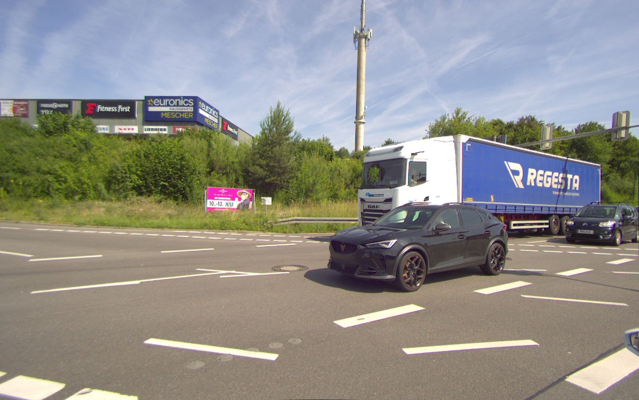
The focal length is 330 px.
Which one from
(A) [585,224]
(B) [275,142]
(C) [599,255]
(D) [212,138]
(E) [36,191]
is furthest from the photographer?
(B) [275,142]

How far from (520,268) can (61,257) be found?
1107 cm

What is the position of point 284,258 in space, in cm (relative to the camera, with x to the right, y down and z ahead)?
(-95, 136, 831)

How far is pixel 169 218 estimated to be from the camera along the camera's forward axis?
16610 mm

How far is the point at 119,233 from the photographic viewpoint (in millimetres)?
12821

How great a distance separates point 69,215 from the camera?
16.5 m

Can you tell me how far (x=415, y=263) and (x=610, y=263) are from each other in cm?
602

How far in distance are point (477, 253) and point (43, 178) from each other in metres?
24.6

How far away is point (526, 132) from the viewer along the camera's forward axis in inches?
2234

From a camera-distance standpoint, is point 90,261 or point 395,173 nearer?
point 90,261

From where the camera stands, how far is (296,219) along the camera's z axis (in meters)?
17.3

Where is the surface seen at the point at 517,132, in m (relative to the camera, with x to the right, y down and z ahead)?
(33.51, -11.41, 56.10)

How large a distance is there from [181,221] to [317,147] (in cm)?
2438

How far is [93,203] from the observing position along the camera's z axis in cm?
1924

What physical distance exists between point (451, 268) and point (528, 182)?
35.0ft

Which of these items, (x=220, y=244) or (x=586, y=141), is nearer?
(x=220, y=244)

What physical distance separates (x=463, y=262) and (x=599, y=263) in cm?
450

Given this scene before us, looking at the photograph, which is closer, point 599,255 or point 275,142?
point 599,255

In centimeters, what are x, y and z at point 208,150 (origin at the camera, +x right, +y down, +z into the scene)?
(-1042, -458, 3019)

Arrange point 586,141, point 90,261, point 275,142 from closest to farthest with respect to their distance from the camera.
point 90,261 < point 275,142 < point 586,141

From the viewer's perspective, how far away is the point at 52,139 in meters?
23.2

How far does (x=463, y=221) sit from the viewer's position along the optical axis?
6400mm

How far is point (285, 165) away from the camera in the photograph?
27949 mm
